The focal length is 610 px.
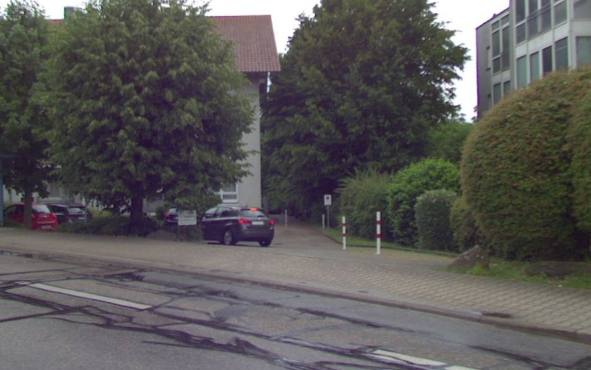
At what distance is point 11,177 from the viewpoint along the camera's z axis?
65.6ft

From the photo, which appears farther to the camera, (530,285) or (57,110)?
(57,110)

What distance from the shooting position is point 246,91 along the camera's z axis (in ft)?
59.9

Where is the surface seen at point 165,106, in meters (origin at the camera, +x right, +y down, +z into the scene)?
(-3.47, -2.02, 15.82)

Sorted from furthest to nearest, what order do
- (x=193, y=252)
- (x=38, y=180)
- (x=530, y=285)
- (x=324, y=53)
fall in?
(x=324, y=53) > (x=38, y=180) > (x=193, y=252) > (x=530, y=285)

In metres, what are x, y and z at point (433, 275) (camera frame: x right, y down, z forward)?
(2.36, 1.54, 11.06)

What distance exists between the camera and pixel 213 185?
16.6 m

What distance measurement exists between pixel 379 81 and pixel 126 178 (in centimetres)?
2147

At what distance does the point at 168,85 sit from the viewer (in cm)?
1582

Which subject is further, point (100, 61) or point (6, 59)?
point (6, 59)

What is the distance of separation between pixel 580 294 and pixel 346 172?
23884 mm

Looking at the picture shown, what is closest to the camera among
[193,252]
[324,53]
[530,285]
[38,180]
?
[530,285]

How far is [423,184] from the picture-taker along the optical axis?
72.1 ft

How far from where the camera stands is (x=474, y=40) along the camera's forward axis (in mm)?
38352

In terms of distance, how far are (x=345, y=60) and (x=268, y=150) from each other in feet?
23.1

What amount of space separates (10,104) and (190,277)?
38.7 ft

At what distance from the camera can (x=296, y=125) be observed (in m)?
31.5

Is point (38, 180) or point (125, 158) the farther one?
point (38, 180)

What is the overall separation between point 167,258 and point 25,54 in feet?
34.8

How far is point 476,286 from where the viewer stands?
974 cm

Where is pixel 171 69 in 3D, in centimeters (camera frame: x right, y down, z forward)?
(-325, -294, 1562)

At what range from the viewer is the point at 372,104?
102ft

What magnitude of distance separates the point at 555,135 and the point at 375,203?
14.7m
